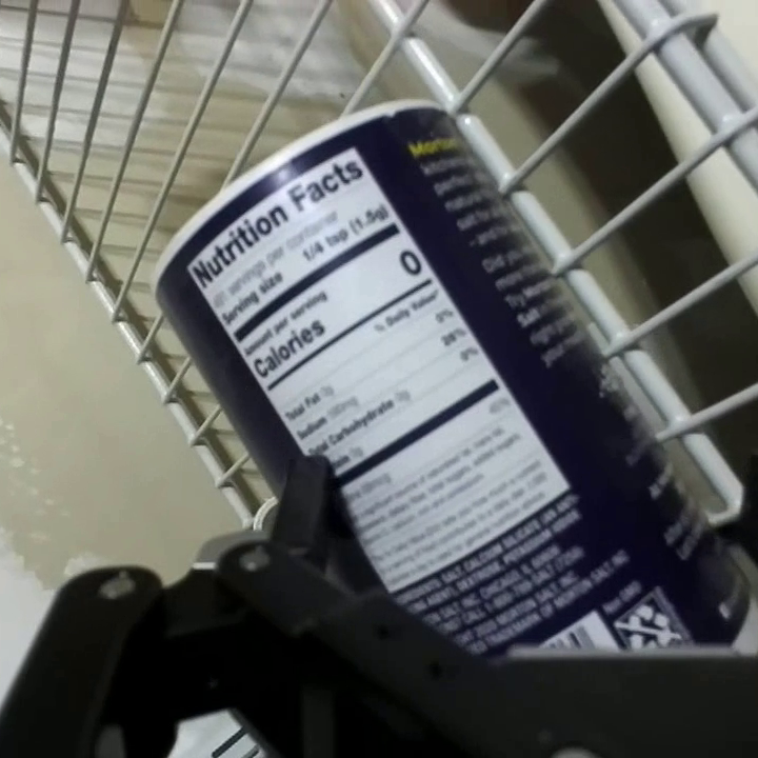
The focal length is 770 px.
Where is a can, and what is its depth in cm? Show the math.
Location: (372, 312)
Edge pixels: (347, 507), (597, 351)
Apparent span = √((597 − 347)² + (507 − 351)²) = 295 px
Real span ≈ 6.3 cm
Distance from the camera = focal length × real span / apparent span = 770 × 6.3 / 295 = 16.4 cm
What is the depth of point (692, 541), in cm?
15.5
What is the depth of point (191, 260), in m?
0.162
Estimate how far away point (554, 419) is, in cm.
15.1
